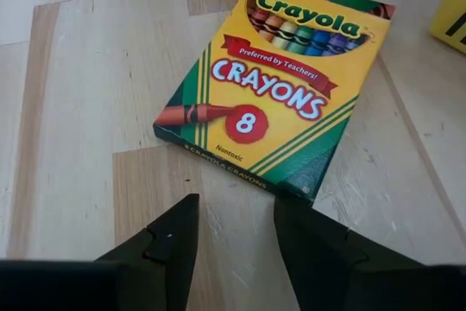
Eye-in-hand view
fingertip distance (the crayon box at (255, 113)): 0.038 m.
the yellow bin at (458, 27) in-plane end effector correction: Right: 0.102 m, then up: 0.066 m.
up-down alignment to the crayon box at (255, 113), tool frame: Up: 0.031 m.
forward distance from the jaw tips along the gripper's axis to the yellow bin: 0.044 m.
